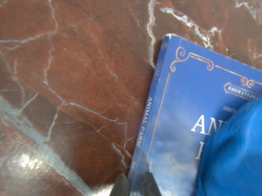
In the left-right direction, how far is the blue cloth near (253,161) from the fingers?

10.0 centimetres to the right, roughly.

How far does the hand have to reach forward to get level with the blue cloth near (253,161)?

About 1.7 centimetres.

